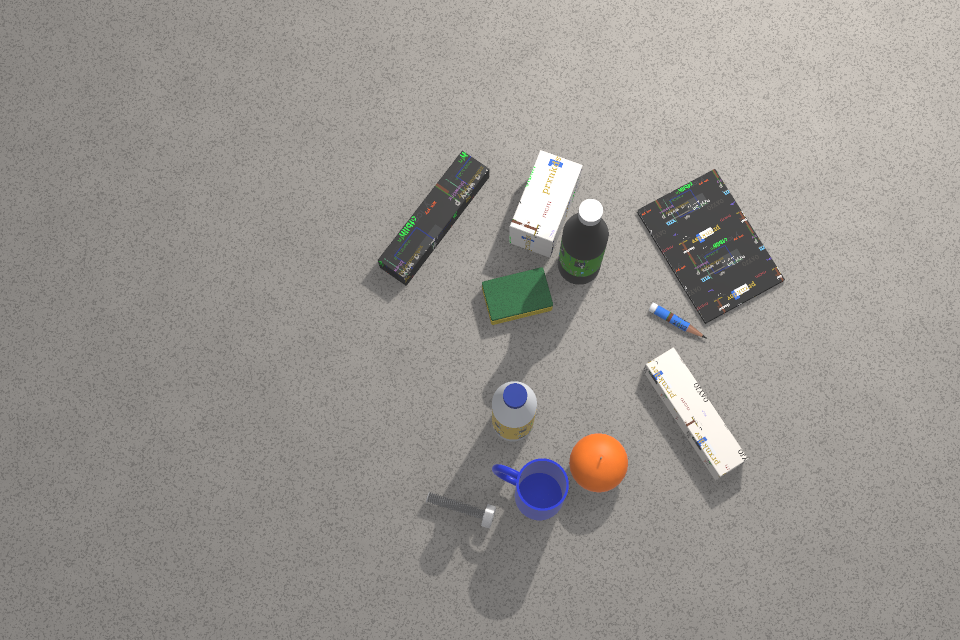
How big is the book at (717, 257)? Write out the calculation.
Physical size ≈ 18.6 cm
Opposite edges: (676, 189), (744, 301)
Apparent size = √((744 - 676)² + (301 - 189)²) = 131 px
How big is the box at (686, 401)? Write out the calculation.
Physical size ≈ 17.7 cm
Opposite edges: (657, 358), (731, 469)
Apparent size = √((731 - 657)² + (469 - 358)²) = 133 px
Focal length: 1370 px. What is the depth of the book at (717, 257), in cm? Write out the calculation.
Depth = focal length × physical size / apparent size = 1370 × 18.6 / 131 = 194.5 cm
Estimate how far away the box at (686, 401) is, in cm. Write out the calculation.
Depth = focal length × physical size / apparent size = 1370 × 17.7 / 133 = 182.3 cm
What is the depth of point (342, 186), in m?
1.95
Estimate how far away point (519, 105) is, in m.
1.98
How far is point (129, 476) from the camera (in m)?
1.85
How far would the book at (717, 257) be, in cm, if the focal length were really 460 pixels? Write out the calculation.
Depth = focal length × physical size / apparent size = 460 × 18.6 / 131 = 65.3 cm
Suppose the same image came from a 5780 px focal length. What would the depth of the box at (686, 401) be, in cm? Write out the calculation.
Depth = focal length × physical size / apparent size = 5780 × 17.7 / 133 = 769.2 cm
